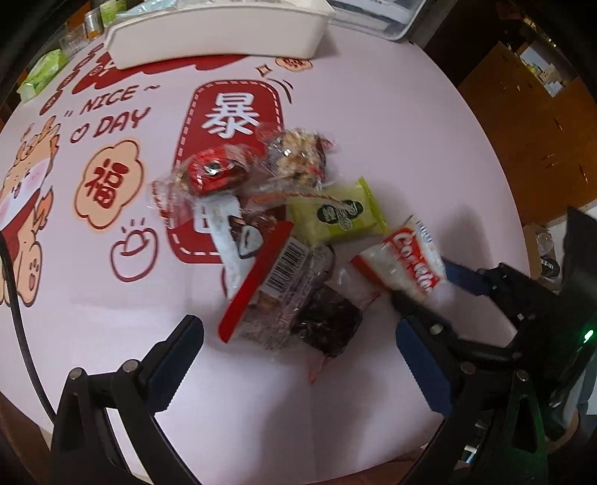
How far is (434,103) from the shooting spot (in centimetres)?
28.2

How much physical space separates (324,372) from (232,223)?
0.121 metres

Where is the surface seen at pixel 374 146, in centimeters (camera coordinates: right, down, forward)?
(8.0, -11.0, 21.0)

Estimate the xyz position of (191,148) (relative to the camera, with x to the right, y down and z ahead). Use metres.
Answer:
(-0.090, -0.089, 0.168)

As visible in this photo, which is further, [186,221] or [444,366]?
[186,221]

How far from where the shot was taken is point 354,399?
0.474 feet

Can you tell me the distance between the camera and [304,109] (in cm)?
20.4

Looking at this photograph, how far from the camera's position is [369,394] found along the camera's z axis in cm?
14.7

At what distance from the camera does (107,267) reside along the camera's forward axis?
0.426 feet

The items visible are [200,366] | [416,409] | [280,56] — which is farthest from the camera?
[280,56]

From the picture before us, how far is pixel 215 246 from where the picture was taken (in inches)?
6.01

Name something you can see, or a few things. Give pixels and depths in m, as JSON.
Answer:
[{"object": "dark jelly packet", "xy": [328, 317], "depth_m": 0.140}]

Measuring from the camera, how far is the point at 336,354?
13.9 centimetres

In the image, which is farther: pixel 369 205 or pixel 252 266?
pixel 369 205

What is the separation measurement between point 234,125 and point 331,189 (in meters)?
0.109

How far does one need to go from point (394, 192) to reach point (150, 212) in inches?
8.33

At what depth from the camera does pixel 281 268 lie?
0.473 ft

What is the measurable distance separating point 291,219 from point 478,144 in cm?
40.1
